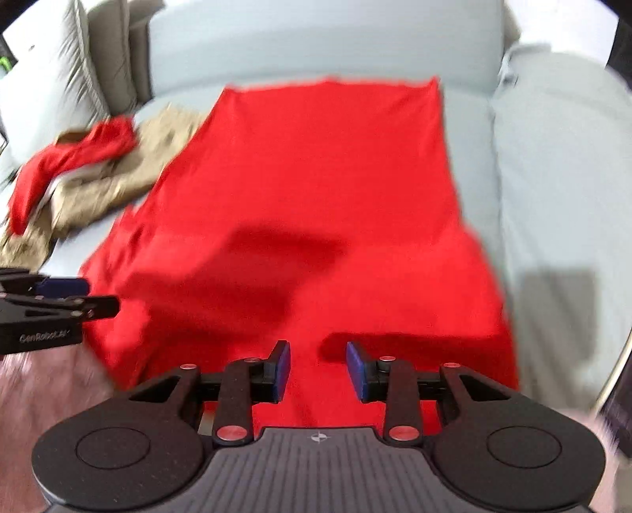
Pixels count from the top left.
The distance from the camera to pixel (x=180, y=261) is 0.260 m.
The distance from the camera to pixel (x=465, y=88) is 0.419 m.
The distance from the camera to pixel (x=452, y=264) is 0.221 m.
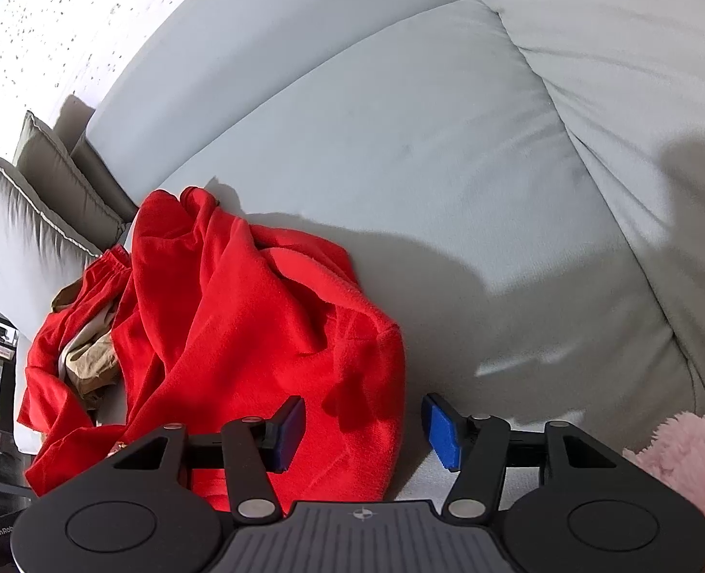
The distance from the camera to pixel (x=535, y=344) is 0.160 m.
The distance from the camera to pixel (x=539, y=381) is 0.150 m.
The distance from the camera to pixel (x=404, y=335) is 0.205 m.
